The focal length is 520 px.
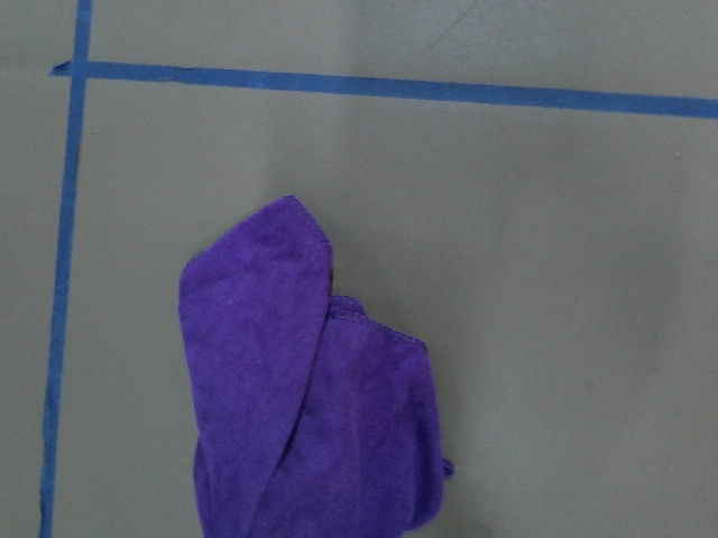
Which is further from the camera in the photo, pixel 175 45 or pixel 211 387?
pixel 175 45

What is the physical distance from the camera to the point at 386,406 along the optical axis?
0.270 m

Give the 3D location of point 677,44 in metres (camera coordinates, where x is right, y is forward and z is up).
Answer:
(0.163, 0.266, 0.115)

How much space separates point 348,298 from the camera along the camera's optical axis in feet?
0.928

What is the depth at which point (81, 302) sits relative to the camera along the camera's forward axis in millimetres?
312

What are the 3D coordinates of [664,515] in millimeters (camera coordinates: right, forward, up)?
(162, 275, -132)

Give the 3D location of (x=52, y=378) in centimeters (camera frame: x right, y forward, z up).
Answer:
(-18.8, 31.6, -6.8)

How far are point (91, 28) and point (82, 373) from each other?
0.677ft

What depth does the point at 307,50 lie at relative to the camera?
0.952 feet

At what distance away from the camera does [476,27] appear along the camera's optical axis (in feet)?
0.914

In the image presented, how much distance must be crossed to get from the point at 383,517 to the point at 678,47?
28.5cm

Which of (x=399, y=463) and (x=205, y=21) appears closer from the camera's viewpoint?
(x=399, y=463)

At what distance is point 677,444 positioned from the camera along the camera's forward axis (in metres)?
0.273

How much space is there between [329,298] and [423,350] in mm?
60

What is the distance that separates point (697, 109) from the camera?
26.6 centimetres

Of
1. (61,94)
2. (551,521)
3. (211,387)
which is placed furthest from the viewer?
(61,94)

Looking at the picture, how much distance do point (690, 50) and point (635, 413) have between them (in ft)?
0.626

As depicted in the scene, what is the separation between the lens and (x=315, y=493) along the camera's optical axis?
23.4 centimetres

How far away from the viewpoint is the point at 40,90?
12.25 inches

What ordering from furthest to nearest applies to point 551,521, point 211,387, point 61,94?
point 61,94 > point 551,521 > point 211,387

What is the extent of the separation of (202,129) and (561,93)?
7.85 inches

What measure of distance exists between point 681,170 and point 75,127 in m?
0.341

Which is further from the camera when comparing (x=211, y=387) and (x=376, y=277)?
(x=376, y=277)
